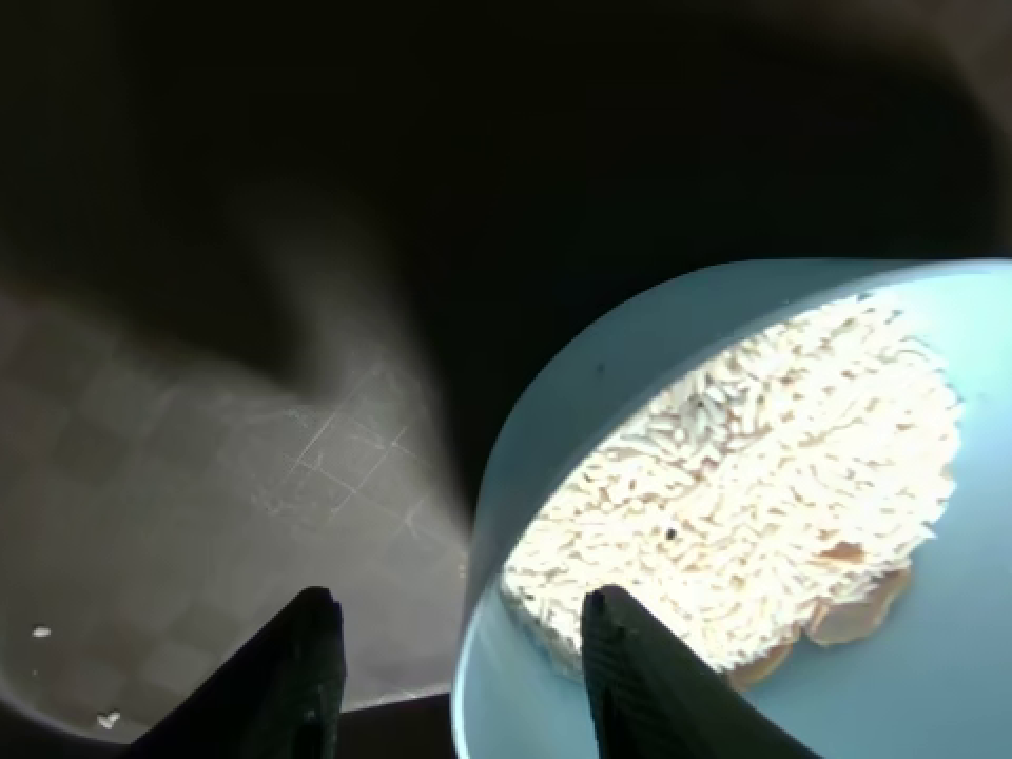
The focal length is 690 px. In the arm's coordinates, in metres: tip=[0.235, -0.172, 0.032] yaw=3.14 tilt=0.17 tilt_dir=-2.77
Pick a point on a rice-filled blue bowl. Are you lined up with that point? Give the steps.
Rice-filled blue bowl: pixel (987, 673)
Where the gripper would land: (418, 476)
Error right in the picture ≈ 0.103 m
Error up in the picture ≈ -0.032 m
Picture right, in the arm's axes = (cos(yaw), sin(yaw)) = (cos(3.14), sin(3.14)) = (-1.000, 0.002)
Picture up, in the arm's axes = (-sin(yaw), cos(yaw)) = (-0.002, -1.000)
Move = error right * picture right + error up * picture up = 0.103 * (-1.000, 0.002) + (-0.032) * (-0.002, -1.000) = (-0.103, 0.032) m
Target = tip + move = (0.235, -0.172) + (-0.103, 0.032) = (0.132, -0.140) m
Length of the move = sqrt((-0.103)^2 + 0.032^2) = 0.108 m
Lined up (within 0.02 m)? 0.108 >= 0.02, so no
